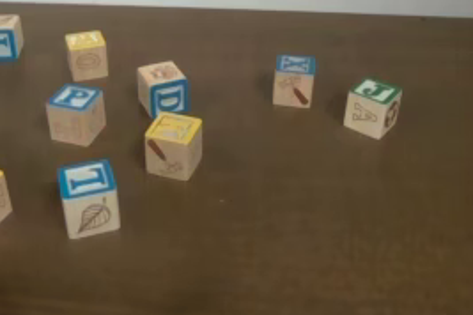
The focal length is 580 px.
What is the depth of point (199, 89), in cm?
48.2
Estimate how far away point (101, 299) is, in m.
0.295
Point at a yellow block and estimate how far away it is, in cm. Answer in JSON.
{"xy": [174, 128], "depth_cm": 37.5}
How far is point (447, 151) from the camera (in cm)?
41.4
